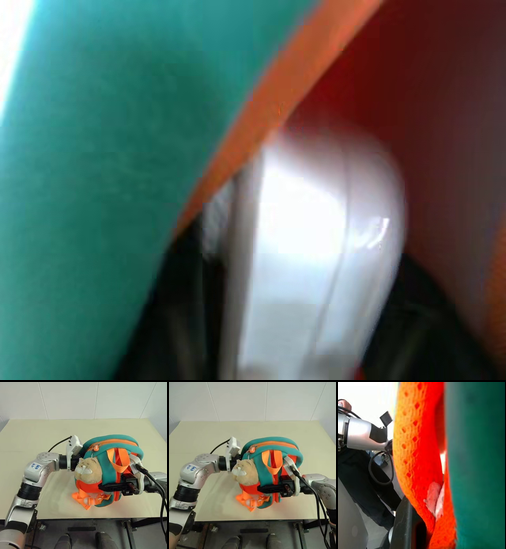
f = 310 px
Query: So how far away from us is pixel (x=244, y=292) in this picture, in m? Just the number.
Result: 0.056
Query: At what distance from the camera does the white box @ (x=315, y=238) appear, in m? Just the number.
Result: 0.055
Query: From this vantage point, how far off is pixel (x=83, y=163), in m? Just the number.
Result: 0.051
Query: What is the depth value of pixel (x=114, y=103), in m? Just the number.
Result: 0.051
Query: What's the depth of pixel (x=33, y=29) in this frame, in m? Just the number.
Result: 0.049
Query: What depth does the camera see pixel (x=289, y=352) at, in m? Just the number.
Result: 0.059
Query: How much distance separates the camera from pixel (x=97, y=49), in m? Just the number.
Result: 0.051
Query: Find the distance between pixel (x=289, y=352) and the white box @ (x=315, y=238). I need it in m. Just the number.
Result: 0.023
